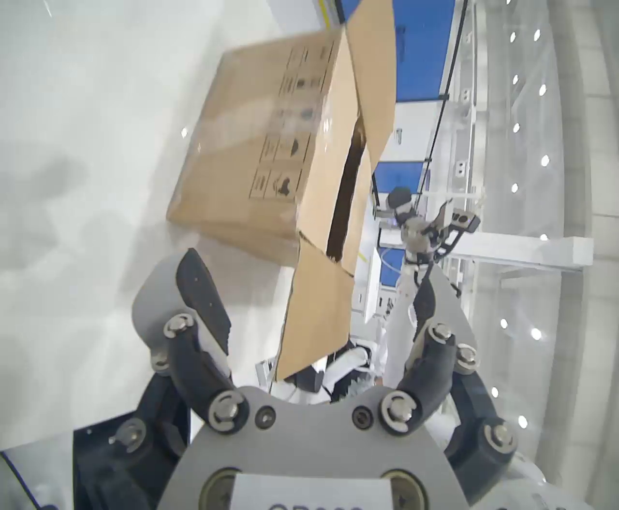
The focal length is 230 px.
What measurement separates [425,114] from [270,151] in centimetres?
351.3

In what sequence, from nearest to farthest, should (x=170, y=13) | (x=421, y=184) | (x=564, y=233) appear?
(x=170, y=13)
(x=421, y=184)
(x=564, y=233)

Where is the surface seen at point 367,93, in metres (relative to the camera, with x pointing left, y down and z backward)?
(-0.075, -0.235, -0.330)

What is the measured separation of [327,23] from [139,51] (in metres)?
2.559

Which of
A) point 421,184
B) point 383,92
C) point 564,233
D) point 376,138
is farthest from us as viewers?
point 564,233

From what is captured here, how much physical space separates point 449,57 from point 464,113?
552.7cm

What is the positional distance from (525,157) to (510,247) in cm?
267.5

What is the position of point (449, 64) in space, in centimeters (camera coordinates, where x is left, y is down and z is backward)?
(-134.9, -192.6, -219.8)

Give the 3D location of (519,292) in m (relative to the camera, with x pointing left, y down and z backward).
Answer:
(-6.569, 1.224, -7.165)

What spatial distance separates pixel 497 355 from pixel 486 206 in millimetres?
4689

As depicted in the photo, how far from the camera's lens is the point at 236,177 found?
0.228m

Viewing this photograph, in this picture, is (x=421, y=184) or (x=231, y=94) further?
(x=421, y=184)

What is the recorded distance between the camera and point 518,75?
5729 mm

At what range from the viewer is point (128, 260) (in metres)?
0.222

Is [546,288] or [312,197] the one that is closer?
[312,197]

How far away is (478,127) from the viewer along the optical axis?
21.160ft

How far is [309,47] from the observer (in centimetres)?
23.3

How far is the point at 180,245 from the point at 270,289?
24.9 centimetres

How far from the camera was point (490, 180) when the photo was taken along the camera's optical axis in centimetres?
667.1

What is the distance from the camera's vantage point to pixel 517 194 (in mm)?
6499

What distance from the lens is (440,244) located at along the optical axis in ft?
1.372

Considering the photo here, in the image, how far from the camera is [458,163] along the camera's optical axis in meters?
6.806

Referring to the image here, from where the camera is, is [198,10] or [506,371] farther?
[506,371]
